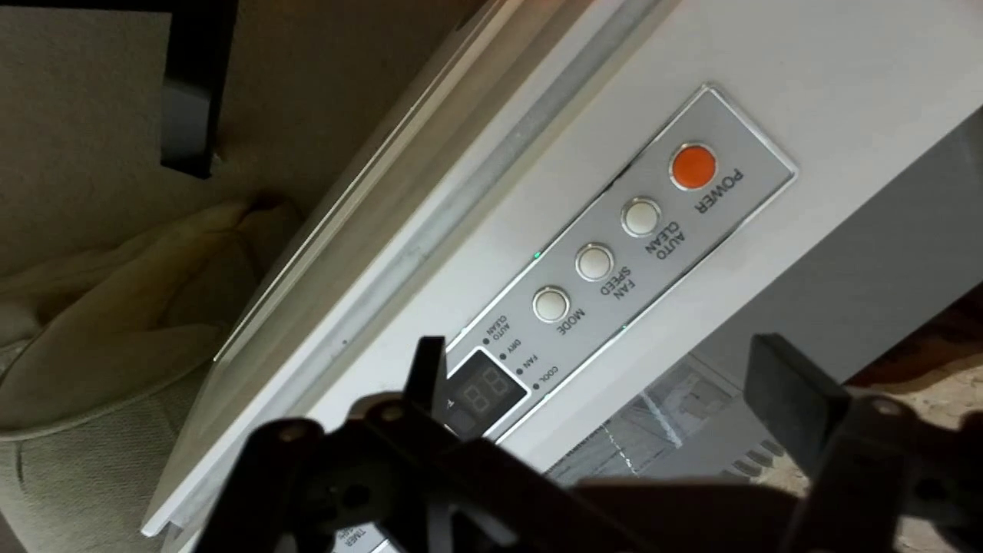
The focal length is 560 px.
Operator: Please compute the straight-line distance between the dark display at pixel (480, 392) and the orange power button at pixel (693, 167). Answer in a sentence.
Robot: The estimated distance from the orange power button at pixel (693, 167) to the dark display is 13.0 cm.
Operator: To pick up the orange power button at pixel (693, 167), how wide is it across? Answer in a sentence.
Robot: The width across the orange power button at pixel (693, 167) works out to 1.7 cm.
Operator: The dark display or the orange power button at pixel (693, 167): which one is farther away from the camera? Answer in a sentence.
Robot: Given the dark display and the orange power button at pixel (693, 167), the farther one from the lens is the dark display.
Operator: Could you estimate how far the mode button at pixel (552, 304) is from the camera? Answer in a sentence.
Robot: From the look of it, the mode button at pixel (552, 304) is 23.5 cm from the camera.
